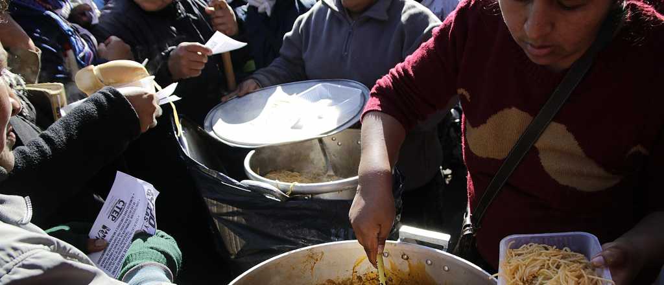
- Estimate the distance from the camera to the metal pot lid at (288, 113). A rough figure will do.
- 1.8 m.
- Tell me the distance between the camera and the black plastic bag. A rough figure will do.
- 1.6 m.
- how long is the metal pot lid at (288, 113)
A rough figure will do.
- 0.5 m.
